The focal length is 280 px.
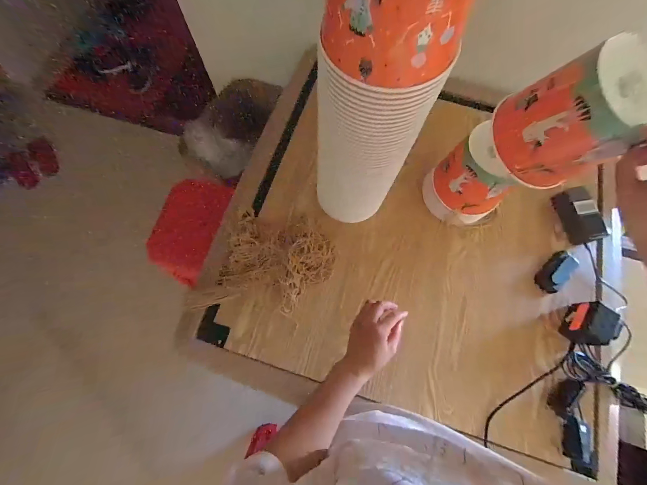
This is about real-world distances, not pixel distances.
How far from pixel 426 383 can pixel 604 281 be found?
1.578 feet

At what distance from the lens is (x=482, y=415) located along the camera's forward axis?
0.55 meters

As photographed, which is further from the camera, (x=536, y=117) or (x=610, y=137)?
(x=536, y=117)

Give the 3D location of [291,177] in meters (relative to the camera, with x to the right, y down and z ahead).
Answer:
(-0.080, -0.160, 0.678)

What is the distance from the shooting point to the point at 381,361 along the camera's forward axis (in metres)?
0.43

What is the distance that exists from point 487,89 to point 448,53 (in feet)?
2.07

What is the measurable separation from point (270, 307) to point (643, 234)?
586mm

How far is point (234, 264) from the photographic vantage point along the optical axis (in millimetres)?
600

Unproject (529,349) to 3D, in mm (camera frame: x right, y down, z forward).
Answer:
(444, 231, 594)

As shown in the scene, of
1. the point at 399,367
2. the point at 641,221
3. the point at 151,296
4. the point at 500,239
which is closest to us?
the point at 641,221

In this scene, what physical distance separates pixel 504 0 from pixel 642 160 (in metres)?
0.57

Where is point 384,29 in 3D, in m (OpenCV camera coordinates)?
(0.054, -0.190, 0.246)

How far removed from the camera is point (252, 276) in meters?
0.60

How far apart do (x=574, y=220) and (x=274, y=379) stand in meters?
0.80

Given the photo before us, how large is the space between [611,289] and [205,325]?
2.946 feet

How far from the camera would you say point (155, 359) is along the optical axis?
0.52 m

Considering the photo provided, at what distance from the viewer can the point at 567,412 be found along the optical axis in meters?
0.55

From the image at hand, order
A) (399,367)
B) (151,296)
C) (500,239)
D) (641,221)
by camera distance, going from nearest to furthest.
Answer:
(641,221) → (151,296) → (399,367) → (500,239)

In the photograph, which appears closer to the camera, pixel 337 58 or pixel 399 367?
pixel 337 58

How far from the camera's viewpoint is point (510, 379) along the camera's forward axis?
0.58 metres

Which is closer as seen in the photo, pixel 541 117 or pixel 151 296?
pixel 541 117

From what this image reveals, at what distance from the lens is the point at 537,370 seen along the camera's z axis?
0.58m

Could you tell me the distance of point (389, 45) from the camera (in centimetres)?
25.5
